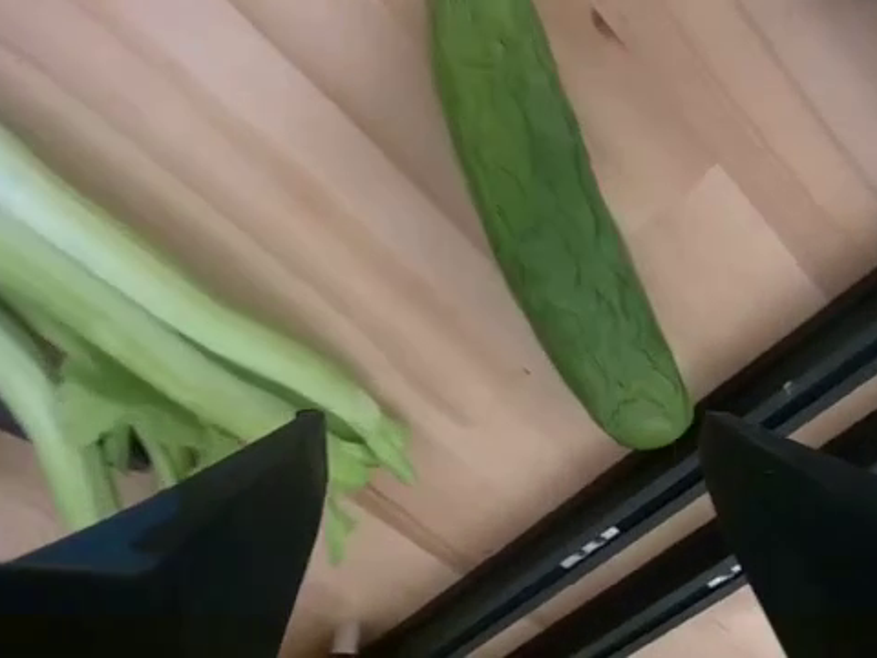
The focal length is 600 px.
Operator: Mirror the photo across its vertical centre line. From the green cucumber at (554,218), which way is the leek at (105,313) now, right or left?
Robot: right
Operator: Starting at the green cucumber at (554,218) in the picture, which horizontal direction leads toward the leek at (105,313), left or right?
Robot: left
